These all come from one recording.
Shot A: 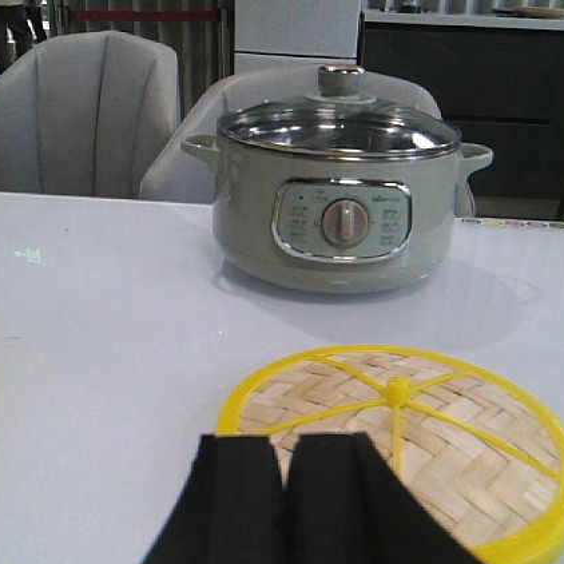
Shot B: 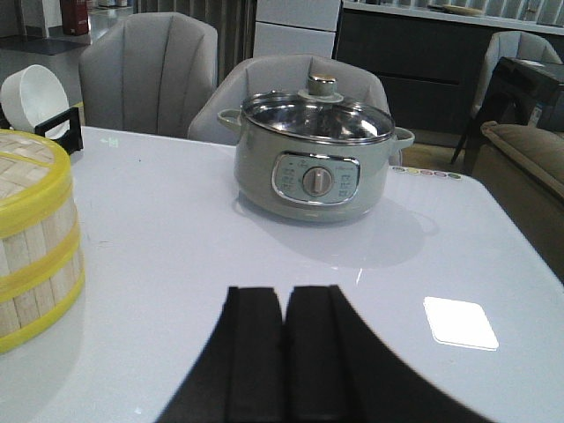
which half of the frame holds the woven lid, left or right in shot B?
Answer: left
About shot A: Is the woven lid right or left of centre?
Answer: right
